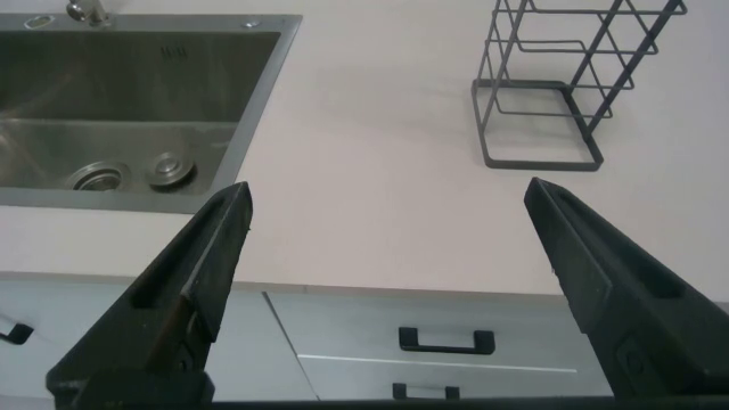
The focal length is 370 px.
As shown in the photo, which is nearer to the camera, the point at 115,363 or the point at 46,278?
the point at 115,363

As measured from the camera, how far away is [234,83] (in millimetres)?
601

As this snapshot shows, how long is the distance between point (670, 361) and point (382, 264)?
220mm

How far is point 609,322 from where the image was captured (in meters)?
0.085

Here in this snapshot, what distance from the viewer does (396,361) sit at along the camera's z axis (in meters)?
0.461

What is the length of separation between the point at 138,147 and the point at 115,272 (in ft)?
1.396

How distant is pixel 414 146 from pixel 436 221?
9.5cm

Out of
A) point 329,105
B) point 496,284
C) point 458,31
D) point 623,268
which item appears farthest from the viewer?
point 458,31

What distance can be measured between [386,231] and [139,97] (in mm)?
563

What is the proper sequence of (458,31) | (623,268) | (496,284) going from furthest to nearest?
(458,31) → (496,284) → (623,268)

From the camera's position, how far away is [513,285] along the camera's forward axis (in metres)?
0.271

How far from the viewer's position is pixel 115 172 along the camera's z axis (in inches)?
23.44

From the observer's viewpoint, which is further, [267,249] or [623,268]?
[267,249]

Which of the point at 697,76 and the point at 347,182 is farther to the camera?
the point at 697,76

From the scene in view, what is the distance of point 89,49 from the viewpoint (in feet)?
1.894

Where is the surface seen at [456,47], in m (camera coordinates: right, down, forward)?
(0.128, -0.222, 0.498)

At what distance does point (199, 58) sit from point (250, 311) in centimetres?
43.7

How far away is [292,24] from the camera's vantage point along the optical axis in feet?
1.792

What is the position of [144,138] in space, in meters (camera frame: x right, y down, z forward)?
(-0.382, -0.125, 0.640)

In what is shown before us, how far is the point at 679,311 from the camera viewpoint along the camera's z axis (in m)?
0.073

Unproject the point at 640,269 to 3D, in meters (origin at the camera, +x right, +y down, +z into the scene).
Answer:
(0.066, 0.014, 0.085)

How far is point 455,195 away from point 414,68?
21.3 cm

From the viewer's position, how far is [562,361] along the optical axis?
0.441 metres
